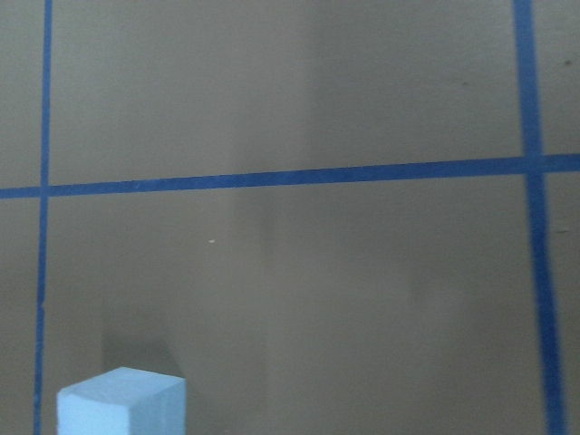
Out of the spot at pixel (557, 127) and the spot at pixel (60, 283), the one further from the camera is the spot at pixel (60, 283).
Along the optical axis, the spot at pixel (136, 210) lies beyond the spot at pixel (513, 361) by 4 inches.
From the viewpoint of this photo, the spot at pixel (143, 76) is 13 inches away.
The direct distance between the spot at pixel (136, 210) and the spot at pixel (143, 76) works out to 4 inches.
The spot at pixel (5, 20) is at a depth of 16 inches.
